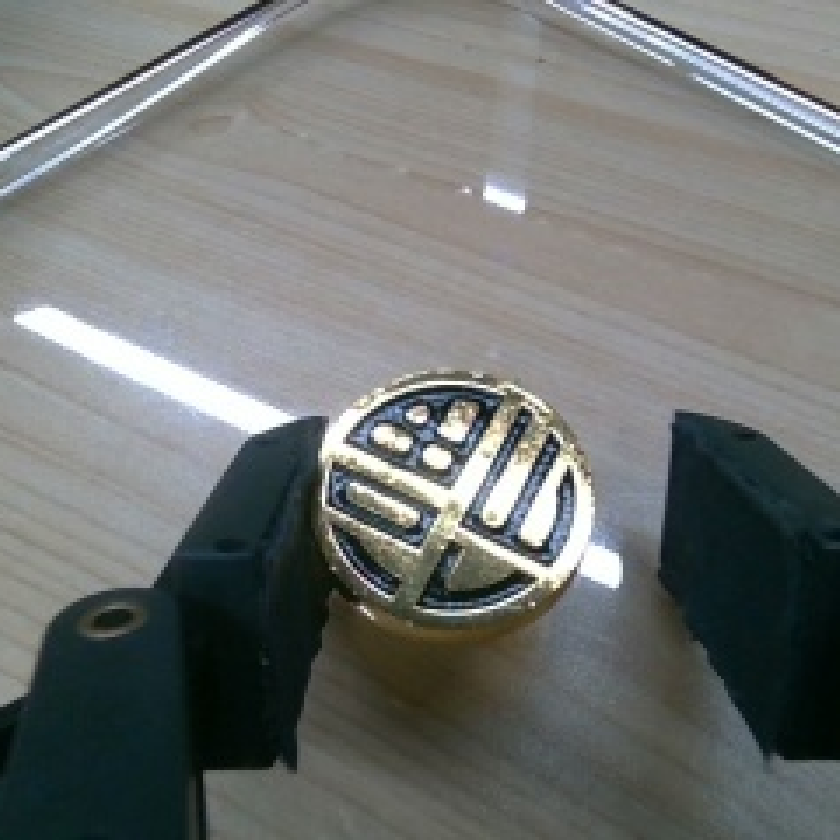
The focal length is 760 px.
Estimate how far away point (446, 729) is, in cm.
10.1
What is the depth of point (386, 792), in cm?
9.7
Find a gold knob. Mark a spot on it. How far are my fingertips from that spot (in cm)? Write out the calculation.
Where the fingertips would meet: pixel (496, 464), depth ~ 11.2 cm
Gold knob: pixel (456, 516), depth ~ 8.1 cm
Ahead = object depth - fingertip depth = 8.1 - 11.2 = -3.1 cm
Right of the fingertips ~ -0.7 cm
Down from the fingertips ~ 0.4 cm
Distance = sqrt(ahead**2 + right**2 + down**2) = sqrt((-3.1)**2 + (-0.7)**2 + 0.4**2) = 3.2 cm
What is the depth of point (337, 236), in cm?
15.1
